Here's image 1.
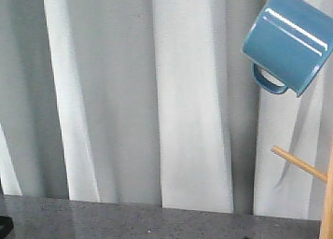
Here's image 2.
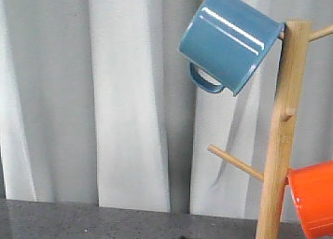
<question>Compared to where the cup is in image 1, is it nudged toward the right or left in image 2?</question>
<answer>left</answer>
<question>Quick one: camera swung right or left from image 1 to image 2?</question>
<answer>right</answer>
